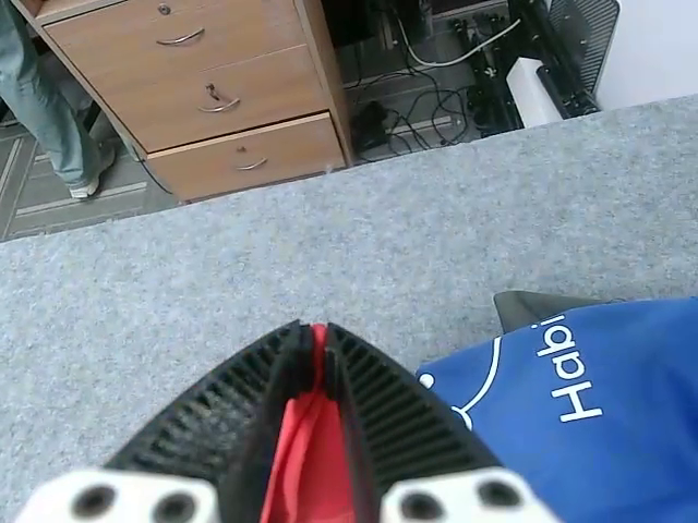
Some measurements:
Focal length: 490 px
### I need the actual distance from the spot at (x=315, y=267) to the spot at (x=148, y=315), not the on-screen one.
Around 150 millimetres

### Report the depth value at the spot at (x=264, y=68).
Around 1049 millimetres

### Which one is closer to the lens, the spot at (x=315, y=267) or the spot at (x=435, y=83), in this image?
The spot at (x=315, y=267)

